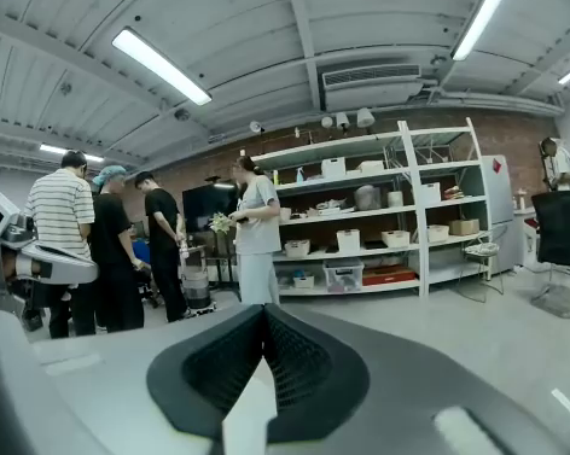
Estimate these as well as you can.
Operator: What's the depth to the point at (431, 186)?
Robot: 1.77m
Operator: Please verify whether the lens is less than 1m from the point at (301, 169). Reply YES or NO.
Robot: NO
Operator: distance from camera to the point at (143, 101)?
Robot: 1.55m
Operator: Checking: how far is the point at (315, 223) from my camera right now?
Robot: 2.57m
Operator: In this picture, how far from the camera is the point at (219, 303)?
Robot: 2.24m
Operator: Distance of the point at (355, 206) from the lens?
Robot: 2.05m
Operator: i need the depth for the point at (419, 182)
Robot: 1.75m
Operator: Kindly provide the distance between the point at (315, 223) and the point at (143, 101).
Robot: 2.80m
